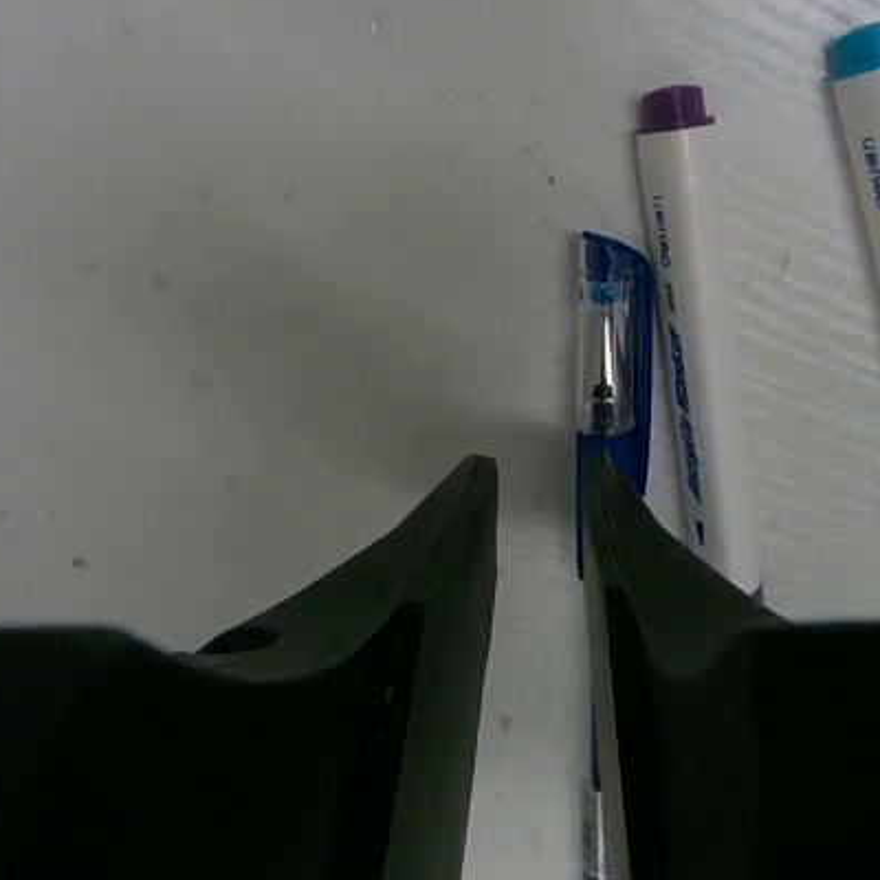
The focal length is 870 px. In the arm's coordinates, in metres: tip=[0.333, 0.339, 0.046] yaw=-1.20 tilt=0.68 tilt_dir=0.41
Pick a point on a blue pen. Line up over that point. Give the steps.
Blue pen: at (612, 357)
Where the gripper would land: (544, 446)
Offset right in the picture ~ 0.012 m
Offset up in the picture ~ 0.018 m
Picture right, in the arm's axes = (cos(yaw), sin(yaw)) = (cos(-1.20), sin(-1.20)) = (0.362, -0.932)
Picture up, in the arm's axes = (-sin(yaw), cos(yaw)) = (0.932, 0.362)
Move = offset right * picture right + offset up * picture up = 0.012 * (0.362, -0.932) + 0.018 * (0.932, 0.362) = (0.021, -0.005) m
New position = tip + move = (0.333, 0.339) + (0.021, -0.005) = (0.354, 0.334) m
Length of the move = sqrt(0.021**2 + (-0.005)**2) = 0.022 m
Already lined up (within 0.02 m)? 0.022 >= 0.02, so no
